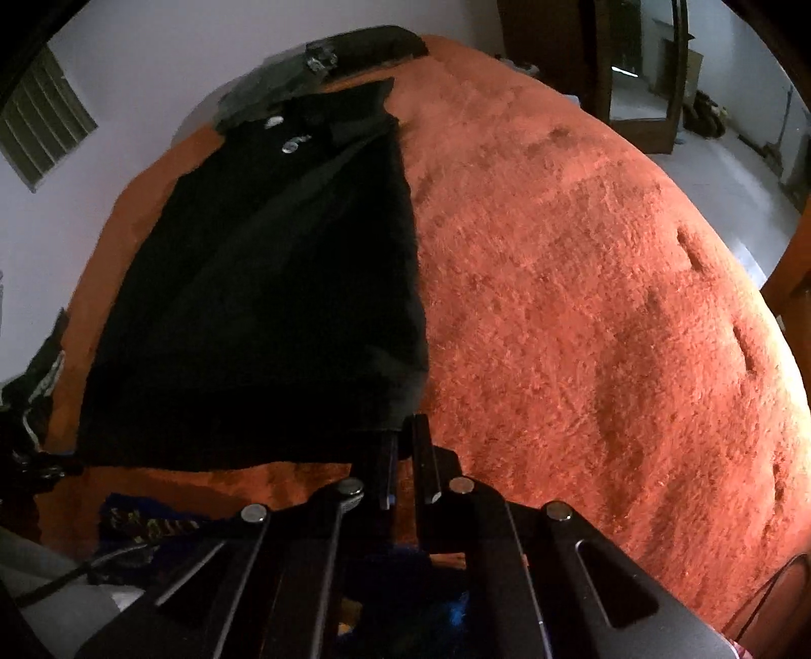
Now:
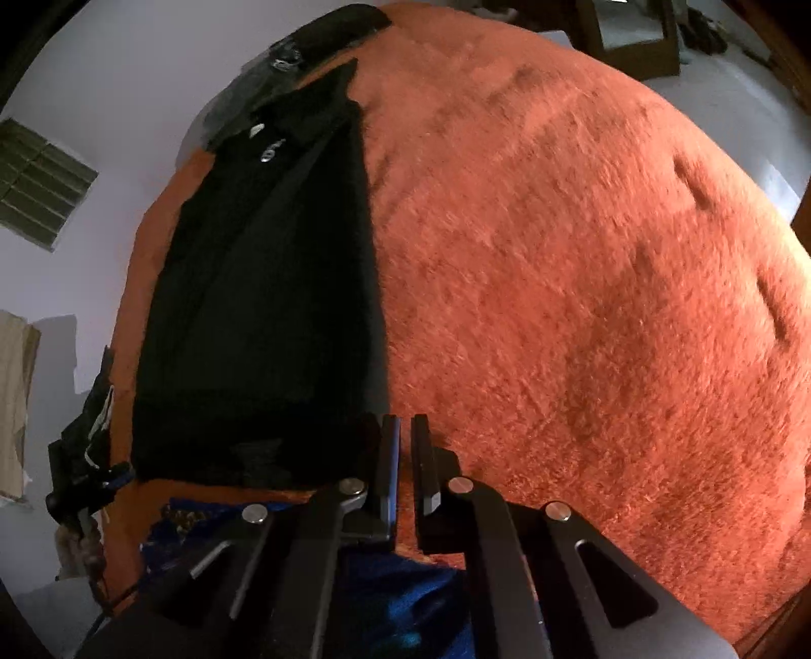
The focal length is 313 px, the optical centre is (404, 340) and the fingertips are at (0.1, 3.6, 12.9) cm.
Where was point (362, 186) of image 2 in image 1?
[405, 196]
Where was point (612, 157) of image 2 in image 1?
[632, 220]
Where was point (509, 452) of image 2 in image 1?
[551, 447]
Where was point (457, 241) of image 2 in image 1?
[504, 262]
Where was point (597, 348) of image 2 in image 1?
[619, 364]
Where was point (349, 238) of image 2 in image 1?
[392, 242]
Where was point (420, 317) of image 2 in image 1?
[470, 322]
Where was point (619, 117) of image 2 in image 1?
[639, 189]
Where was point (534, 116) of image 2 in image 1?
[570, 173]
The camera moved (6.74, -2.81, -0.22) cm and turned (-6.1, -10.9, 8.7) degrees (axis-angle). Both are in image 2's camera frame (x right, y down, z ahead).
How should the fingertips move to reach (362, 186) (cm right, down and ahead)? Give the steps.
Same point in image 1: (405, 196)
Lens distortion: small
Without the rotation = (405, 196) rotated by (6.1, 10.9, -8.7) degrees = (441, 148)
Disparity in x = 441 − 362 = 79 px
Pixels from centre = 441 − 404 = 37 px
Depth = (focal length × move right − pixels from centre × move ahead) / disparity = (313 × 6.74 − 37 × (-0.22)) / 79 = (2109.62 − (-8.14)) / 79 = 2117.76 / 79 = 26.8 cm
Right of the camera ≈ -4.0 cm
Down from the camera ≈ -14.5 cm
From the fingertips = (right, down, depth) − fingertips = (-4.0, -14.5, 26.8) − (0.1, 3.6, 12.9) = (-4.1, -18.1, 13.9) cm
Between the fingers? no
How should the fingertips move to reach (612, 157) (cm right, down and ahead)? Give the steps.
Same point in image 1: (632, 220)
Lens distortion: too large to triangulate
Estimated depth ≈ 15.1 cm
Right of the camera ≈ 14.2 cm
Down from the camera ≈ -12.5 cm
From the fingertips = (right, down, depth) − fingertips = (14.2, -12.5, 15.1) − (0.1, 3.6, 12.9) = (14.1, -16.1, 2.2) cm
Between the fingers? no
